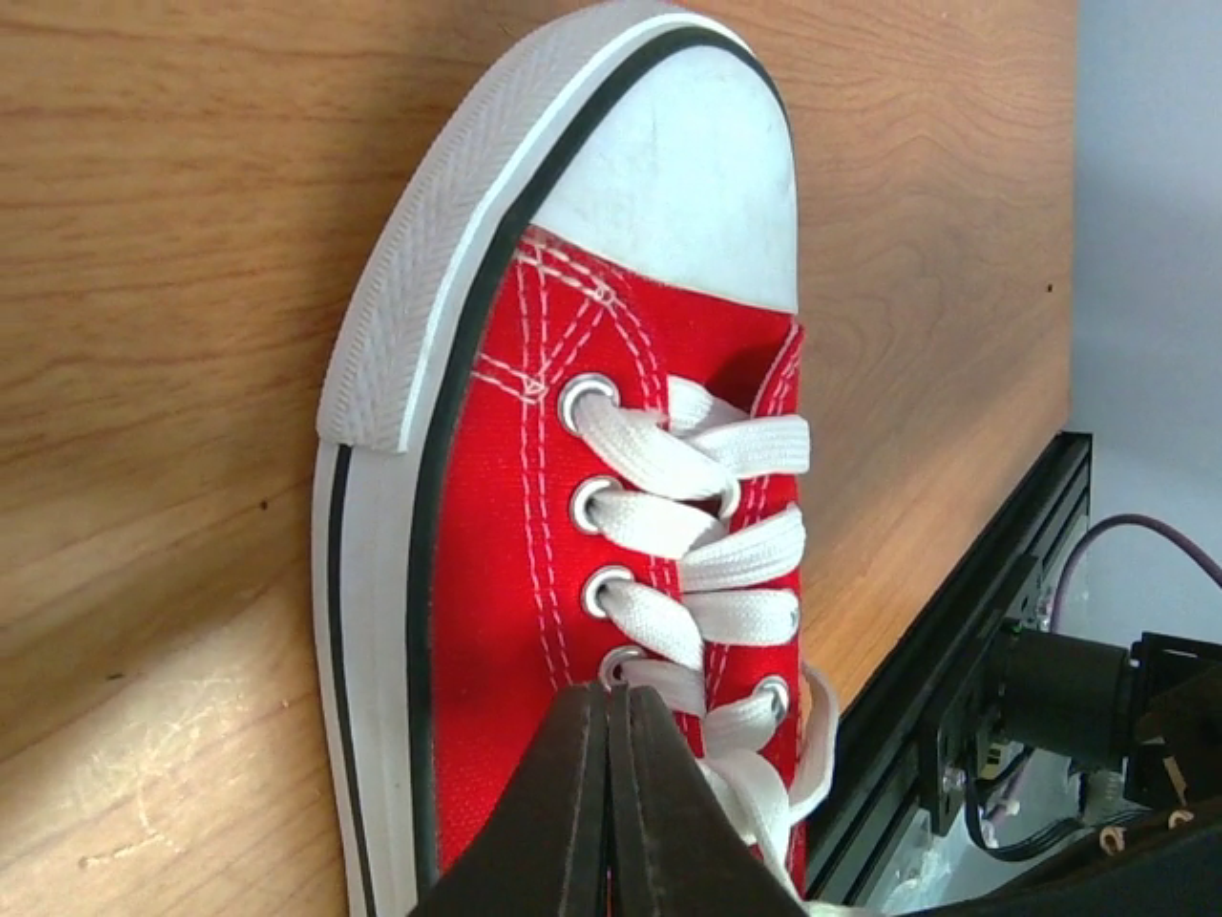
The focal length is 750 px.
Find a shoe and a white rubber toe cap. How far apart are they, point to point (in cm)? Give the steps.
Shoe: pixel (562, 449), depth ≈ 11.2 cm
White rubber toe cap: pixel (680, 191), depth ≈ 11.4 cm
Gap in the image plane ≈ 4.3 cm
Depth gap = 11.4 - 11.2 = 0.2 cm
Distance = √(gap in the image plane² + depth gap²) = √(4.3² + 0.2²) = 4.3 cm
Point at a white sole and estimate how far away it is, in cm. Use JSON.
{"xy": [401, 323], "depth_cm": 10.3}
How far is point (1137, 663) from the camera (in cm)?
37.6
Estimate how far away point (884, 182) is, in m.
0.277
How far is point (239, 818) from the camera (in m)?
0.113
